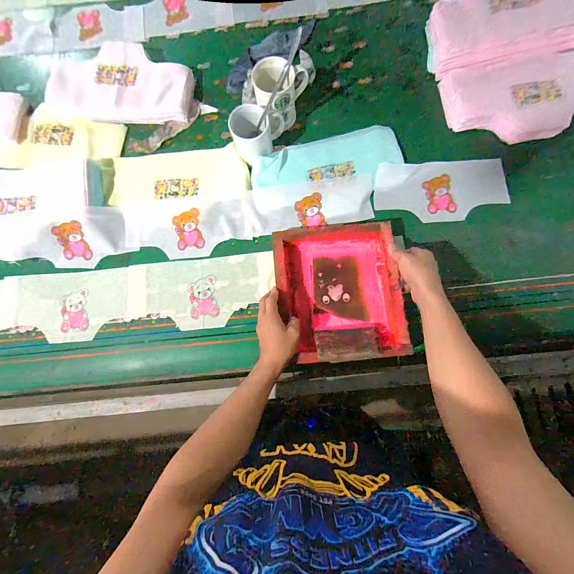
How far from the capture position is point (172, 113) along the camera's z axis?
64.9 centimetres

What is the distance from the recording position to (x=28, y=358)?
22.38 inches

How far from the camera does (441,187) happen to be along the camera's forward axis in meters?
0.61

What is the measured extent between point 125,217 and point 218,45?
488 mm

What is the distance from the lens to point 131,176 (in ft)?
2.09

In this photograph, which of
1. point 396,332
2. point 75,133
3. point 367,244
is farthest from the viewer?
point 75,133

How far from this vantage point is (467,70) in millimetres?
611

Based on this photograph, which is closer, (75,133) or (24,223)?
(24,223)

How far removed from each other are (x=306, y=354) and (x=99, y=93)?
0.76 metres

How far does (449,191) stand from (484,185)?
7.3 cm

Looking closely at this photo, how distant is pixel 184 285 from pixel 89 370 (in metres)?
0.26

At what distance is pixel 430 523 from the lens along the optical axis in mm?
258

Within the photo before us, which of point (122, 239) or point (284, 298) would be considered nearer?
point (284, 298)

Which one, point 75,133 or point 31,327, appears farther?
point 75,133

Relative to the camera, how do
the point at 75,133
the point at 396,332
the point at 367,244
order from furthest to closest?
the point at 75,133 → the point at 367,244 → the point at 396,332

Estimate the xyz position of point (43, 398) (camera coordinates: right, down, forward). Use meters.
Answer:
(-0.465, 0.213, 0.537)

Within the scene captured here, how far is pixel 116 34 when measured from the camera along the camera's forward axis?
2.311ft

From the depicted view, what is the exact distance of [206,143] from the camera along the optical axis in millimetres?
656

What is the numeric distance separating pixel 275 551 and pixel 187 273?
1.616 ft

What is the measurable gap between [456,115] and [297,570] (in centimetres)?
80.8

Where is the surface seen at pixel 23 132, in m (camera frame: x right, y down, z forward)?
(-0.616, -0.362, 0.657)

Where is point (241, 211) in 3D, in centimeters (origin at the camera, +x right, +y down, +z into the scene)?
(-10.1, -16.6, 61.7)

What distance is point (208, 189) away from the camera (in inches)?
24.46
